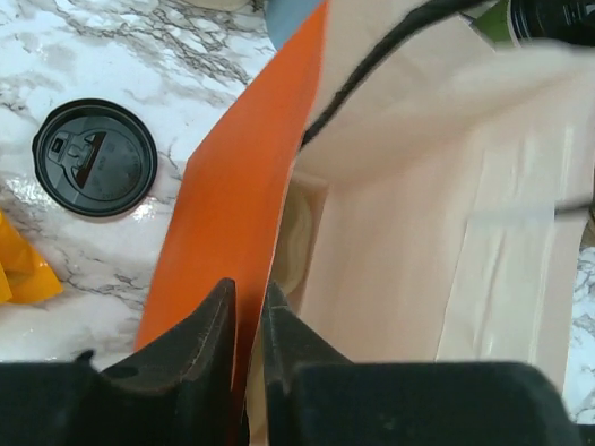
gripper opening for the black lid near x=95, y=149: 9.2 cm.
